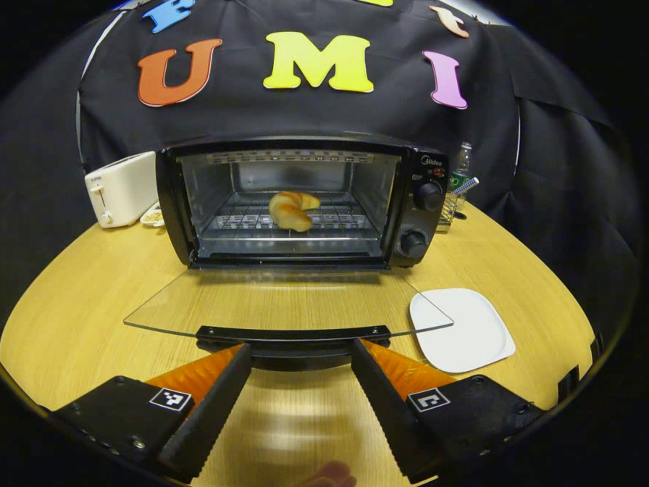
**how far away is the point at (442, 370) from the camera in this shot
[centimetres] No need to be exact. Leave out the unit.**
17

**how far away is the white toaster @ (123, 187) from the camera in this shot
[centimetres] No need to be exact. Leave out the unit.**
33

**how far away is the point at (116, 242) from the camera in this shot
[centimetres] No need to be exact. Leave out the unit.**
32

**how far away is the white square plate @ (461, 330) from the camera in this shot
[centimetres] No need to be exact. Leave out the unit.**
21

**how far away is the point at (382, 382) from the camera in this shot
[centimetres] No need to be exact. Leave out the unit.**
9

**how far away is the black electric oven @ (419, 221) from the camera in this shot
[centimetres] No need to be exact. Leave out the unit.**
25

